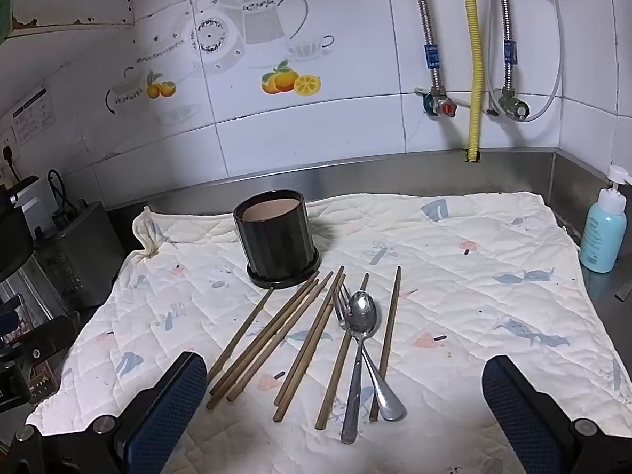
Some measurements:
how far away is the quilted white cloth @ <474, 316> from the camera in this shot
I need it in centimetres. 36.4
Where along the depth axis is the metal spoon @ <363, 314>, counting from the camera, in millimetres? 360
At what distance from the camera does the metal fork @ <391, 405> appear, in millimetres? 282
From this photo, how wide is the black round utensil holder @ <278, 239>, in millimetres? 95
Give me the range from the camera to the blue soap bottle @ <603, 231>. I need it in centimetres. 36.3
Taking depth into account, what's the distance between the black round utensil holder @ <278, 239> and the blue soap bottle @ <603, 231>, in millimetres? 469
